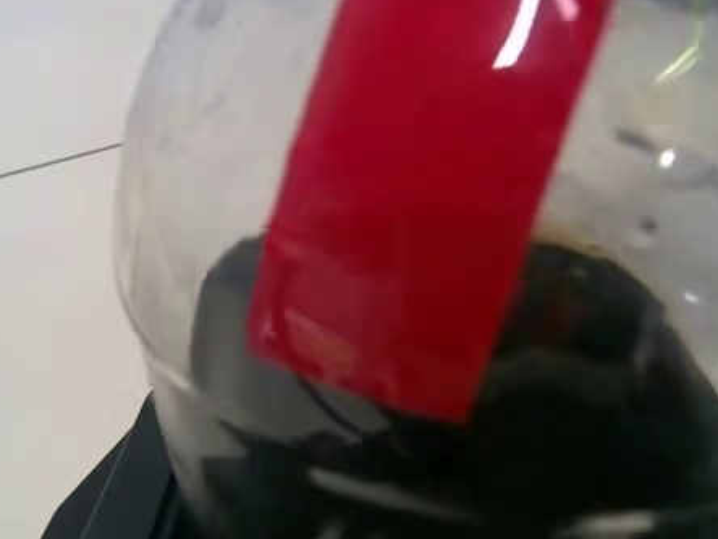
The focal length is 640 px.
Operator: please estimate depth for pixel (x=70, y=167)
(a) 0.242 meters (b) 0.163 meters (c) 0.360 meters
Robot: a
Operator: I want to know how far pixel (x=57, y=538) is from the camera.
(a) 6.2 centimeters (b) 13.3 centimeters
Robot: a
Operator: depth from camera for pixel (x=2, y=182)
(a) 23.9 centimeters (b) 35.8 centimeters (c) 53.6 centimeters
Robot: a
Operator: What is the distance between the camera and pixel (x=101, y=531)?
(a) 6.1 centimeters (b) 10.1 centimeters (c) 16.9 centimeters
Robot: a
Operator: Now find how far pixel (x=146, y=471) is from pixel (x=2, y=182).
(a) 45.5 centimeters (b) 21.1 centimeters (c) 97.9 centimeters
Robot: b
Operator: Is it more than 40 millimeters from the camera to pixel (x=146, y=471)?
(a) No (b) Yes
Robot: b
